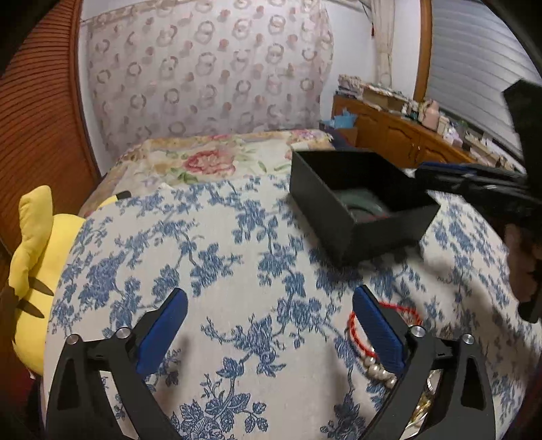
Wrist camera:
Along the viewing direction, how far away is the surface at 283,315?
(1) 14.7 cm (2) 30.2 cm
1

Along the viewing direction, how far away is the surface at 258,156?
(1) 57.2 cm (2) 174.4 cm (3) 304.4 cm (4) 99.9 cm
4

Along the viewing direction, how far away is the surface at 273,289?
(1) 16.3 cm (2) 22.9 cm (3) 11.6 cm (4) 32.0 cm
1

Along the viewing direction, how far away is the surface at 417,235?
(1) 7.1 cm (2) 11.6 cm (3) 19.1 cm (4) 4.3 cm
3

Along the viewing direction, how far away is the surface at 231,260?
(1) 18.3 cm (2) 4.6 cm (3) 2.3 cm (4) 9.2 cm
1

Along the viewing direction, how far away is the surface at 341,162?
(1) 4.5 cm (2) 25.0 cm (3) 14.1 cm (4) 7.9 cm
2

